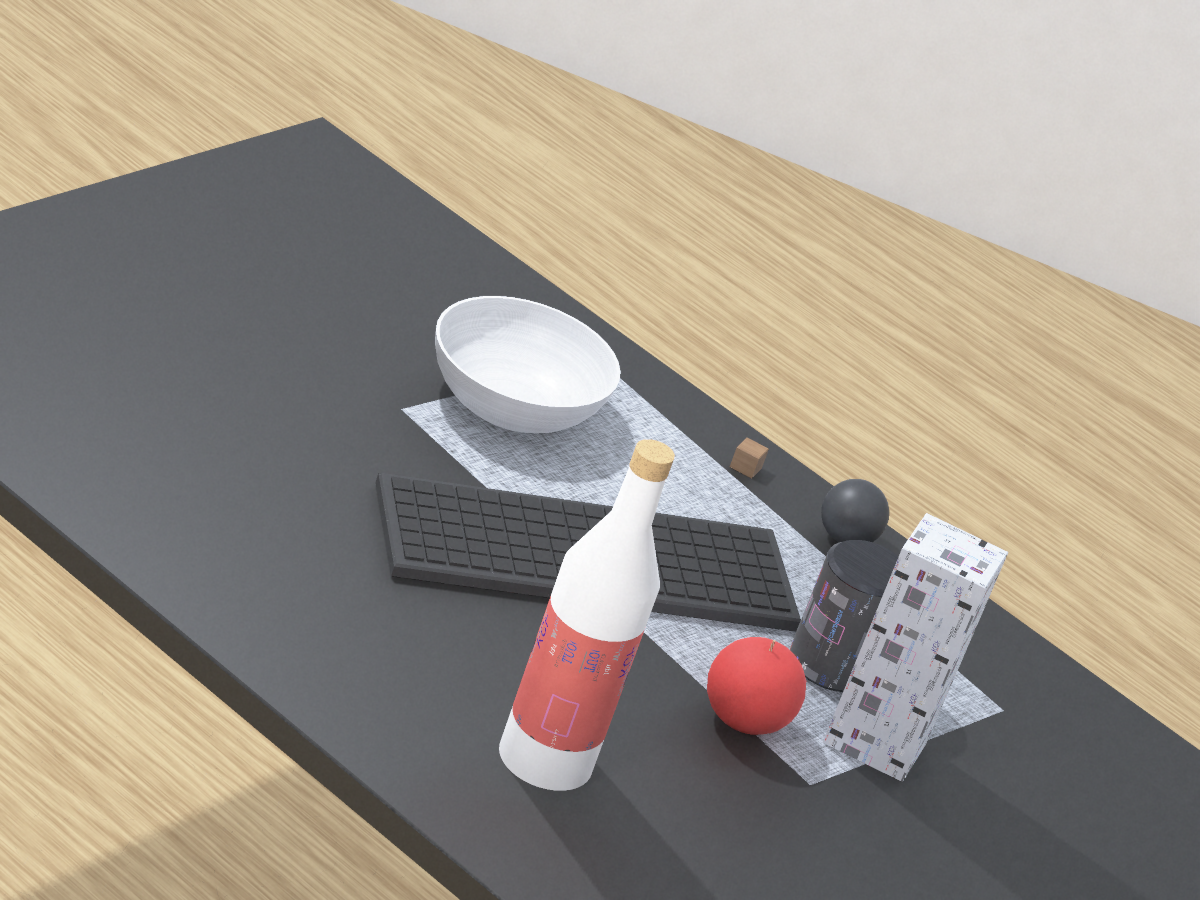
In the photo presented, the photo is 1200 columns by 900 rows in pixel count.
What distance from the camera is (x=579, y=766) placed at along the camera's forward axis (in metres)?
2.79

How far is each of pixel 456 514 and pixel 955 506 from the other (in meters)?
2.06

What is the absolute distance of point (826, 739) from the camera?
2944 millimetres

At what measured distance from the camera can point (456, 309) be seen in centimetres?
322.7

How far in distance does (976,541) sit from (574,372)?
1.708 ft

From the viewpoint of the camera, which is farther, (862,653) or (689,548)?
(689,548)

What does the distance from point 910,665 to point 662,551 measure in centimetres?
28.9

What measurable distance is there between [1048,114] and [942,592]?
9.190 ft

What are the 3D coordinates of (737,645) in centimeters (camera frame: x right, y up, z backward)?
(11.1, -15.8, -290.8)

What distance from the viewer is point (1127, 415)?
534.4cm

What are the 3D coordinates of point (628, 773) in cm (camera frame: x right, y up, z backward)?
(2.2, -25.5, -284.2)

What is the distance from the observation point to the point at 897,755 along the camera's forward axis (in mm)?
2924

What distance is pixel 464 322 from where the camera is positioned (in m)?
3.24

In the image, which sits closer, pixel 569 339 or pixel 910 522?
pixel 569 339

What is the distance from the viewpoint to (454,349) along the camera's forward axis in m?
3.23

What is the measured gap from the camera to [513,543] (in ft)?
9.92

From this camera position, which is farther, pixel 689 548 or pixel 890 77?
pixel 890 77

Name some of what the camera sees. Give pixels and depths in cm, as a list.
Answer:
- keyboard (545, 529): 305.5 cm
- box (914, 646): 287.4 cm
